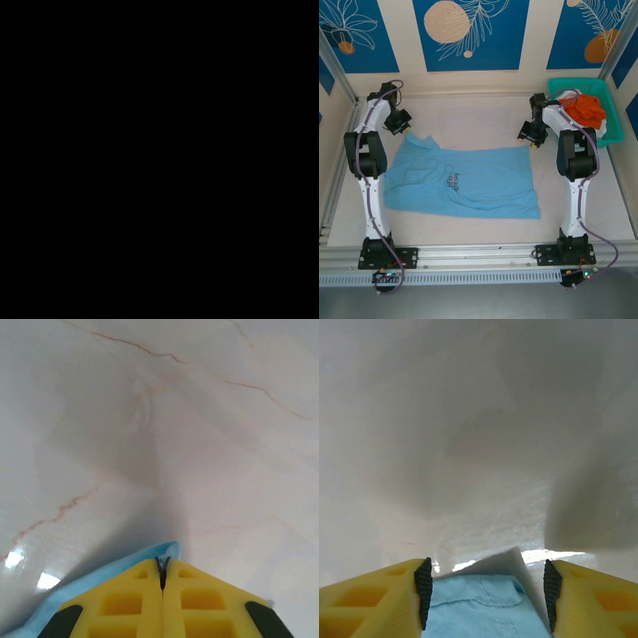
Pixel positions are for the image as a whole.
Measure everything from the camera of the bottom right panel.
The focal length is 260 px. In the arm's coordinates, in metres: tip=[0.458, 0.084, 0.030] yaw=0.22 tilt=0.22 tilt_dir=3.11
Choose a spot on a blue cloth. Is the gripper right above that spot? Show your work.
Blue cloth: at (480, 607)
Where the gripper would land: (494, 550)
Gap right in the picture ≈ -0.006 m
Gap up in the picture ≈ -0.035 m
Picture right, in the arm's axes = (cos(yaw), sin(yaw)) = (cos(0.22), sin(0.22)) = (0.976, 0.218)
Picture up, in the arm's axes = (-sin(yaw), cos(yaw)) = (-0.218, 0.976)
Move = gap right * picture right + gap up * picture up = -0.006 * (0.976, 0.218) + (-0.035) * (-0.218, 0.976) = (0.002, -0.035) m
Goal = tip + move = (0.458, 0.084) + (0.002, -0.035) = (0.460, 0.049) m
Distance to move = sqrt(0.002^2 + (-0.035)^2) = 0.035 m
Lined up (within 0.02 m)? 0.035 >= 0.02, so no
